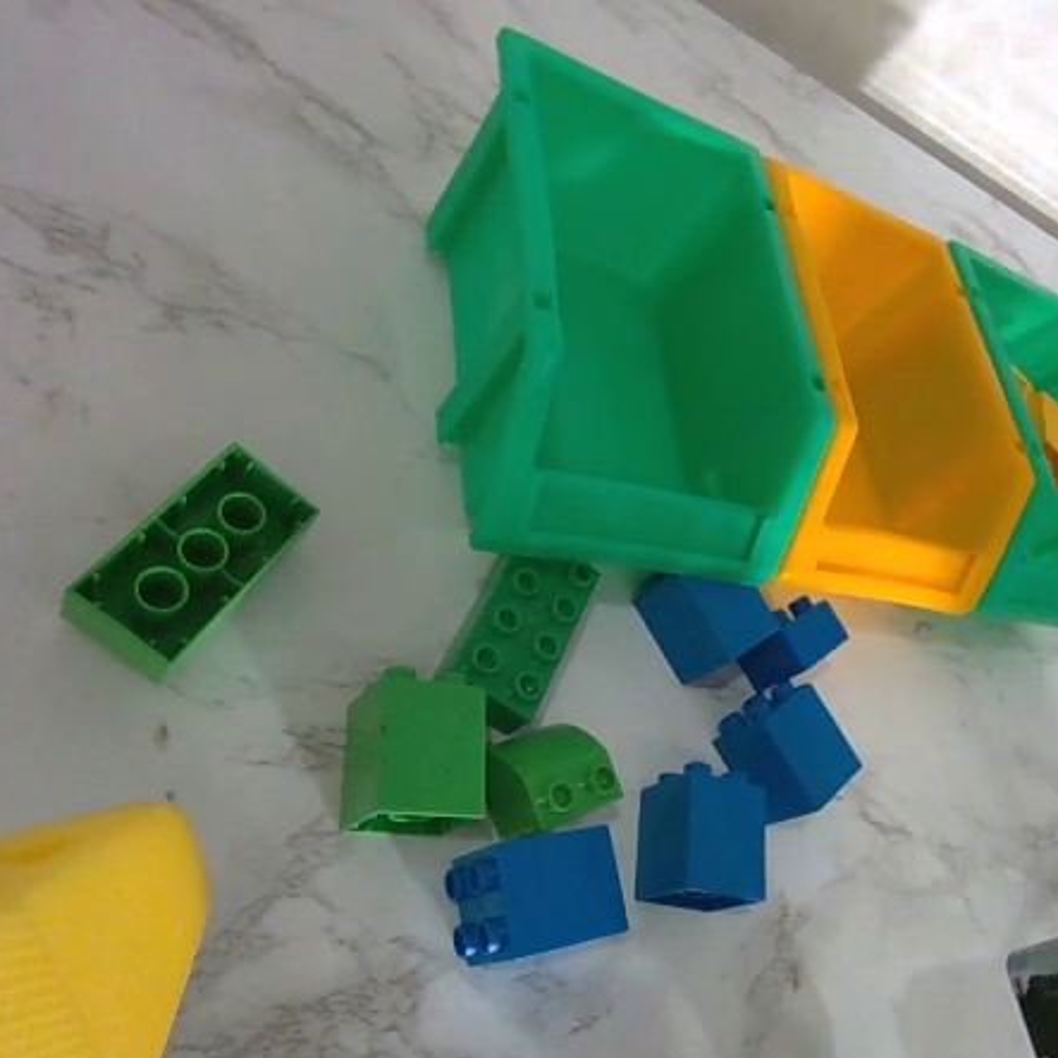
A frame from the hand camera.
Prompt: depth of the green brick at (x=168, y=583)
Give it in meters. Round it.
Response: 0.25 meters or so.

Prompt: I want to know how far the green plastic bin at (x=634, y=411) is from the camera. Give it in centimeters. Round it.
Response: 39 centimeters from the camera.

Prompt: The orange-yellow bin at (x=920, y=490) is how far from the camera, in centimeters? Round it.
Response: Somewhere near 44 centimeters.

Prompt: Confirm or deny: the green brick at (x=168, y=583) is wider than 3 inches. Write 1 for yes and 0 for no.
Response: 0

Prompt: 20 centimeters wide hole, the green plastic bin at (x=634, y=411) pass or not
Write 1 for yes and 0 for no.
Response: 1

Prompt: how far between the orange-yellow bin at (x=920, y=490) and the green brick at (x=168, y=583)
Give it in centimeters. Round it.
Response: 32 centimeters or so.

